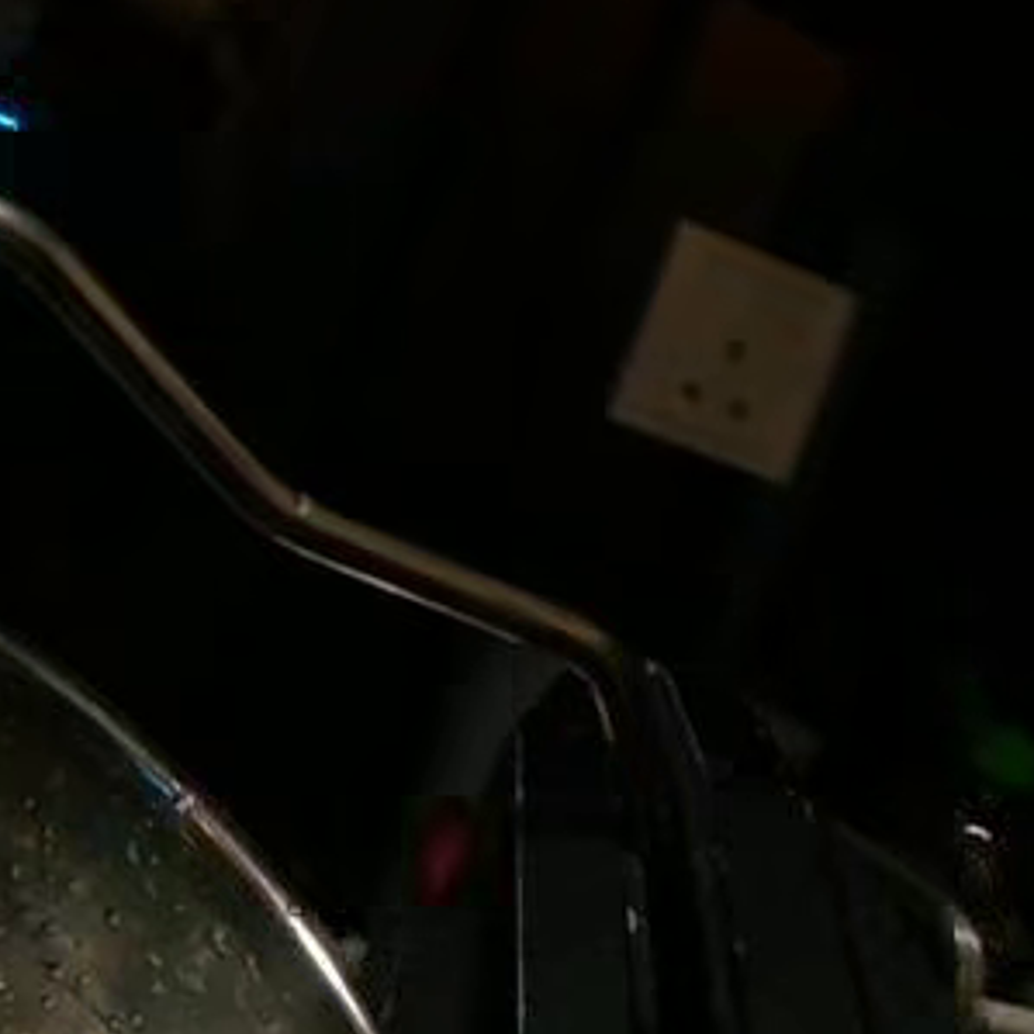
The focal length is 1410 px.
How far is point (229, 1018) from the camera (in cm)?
16.3
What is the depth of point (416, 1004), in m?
0.08
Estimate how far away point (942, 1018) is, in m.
0.07
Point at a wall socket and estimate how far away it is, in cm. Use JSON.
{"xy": [727, 351], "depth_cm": 56.0}
